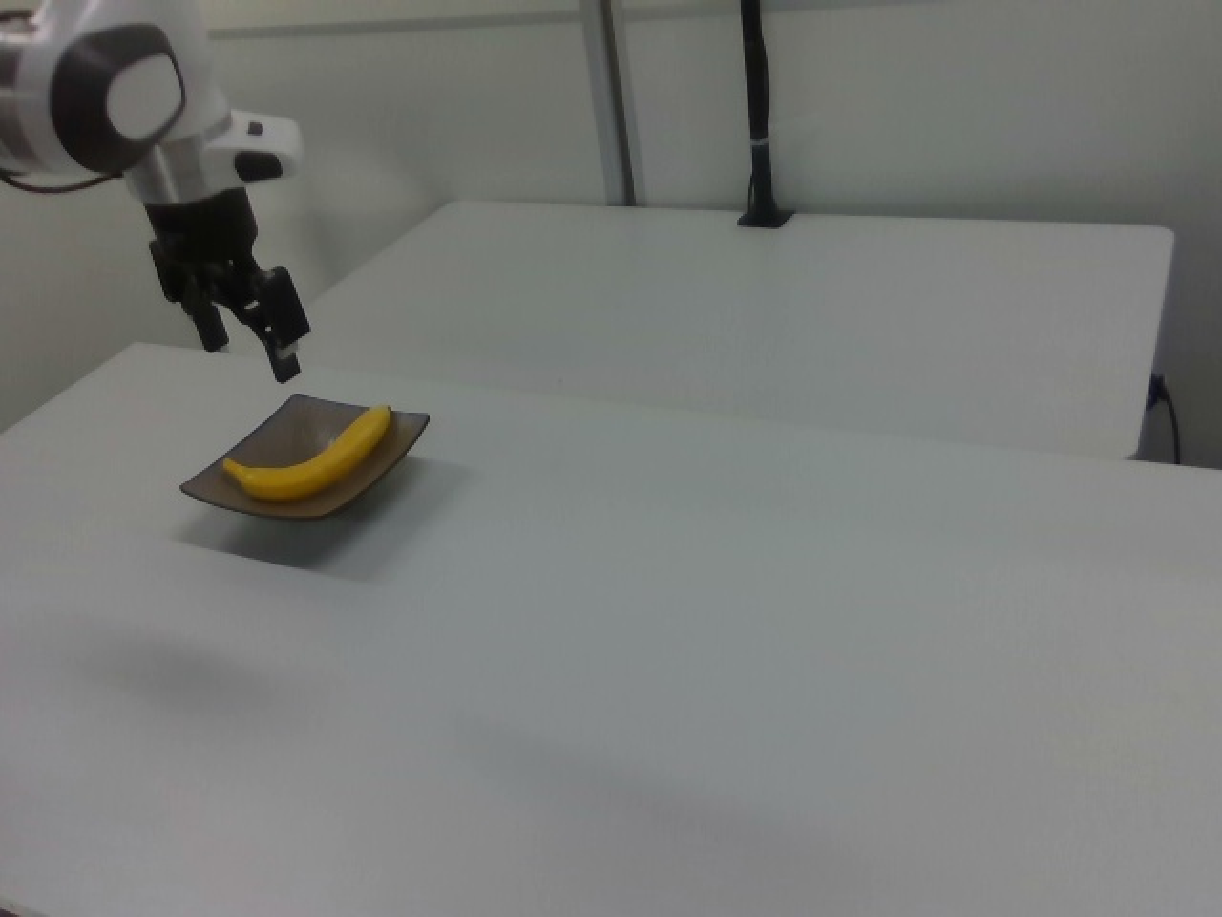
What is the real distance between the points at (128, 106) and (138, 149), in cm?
3.5
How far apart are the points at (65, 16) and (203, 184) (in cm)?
15.2
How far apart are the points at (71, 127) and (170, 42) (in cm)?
11.0
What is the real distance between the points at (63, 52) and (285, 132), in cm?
18.2
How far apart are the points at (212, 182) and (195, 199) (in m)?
0.03
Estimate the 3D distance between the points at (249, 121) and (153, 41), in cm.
11.8
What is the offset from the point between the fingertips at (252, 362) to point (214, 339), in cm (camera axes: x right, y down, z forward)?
-3.7, -2.1, 1.4
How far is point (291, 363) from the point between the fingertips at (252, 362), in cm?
5.8
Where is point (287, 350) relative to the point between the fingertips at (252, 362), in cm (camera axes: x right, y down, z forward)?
4.2, -0.6, -4.4
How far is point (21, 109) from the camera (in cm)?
70.9
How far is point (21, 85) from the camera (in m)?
0.70
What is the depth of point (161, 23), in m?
0.77
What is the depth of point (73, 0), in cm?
72.5
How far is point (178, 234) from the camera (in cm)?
86.8
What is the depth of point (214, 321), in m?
0.99
